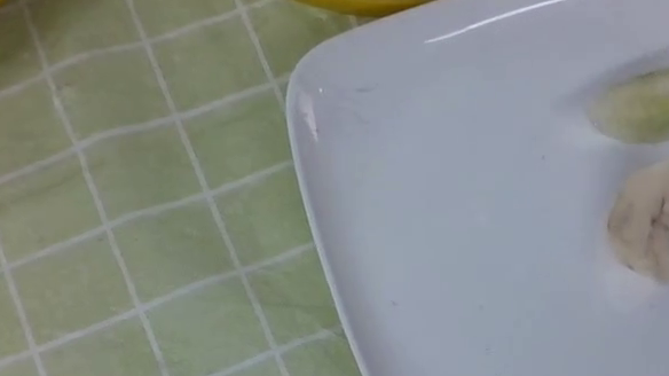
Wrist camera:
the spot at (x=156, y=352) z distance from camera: 17.2 inches
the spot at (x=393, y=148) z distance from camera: 18.3 inches
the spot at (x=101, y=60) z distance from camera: 18.8 inches
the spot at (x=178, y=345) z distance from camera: 17.2 inches
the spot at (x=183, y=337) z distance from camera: 17.3 inches
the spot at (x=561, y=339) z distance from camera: 17.3 inches
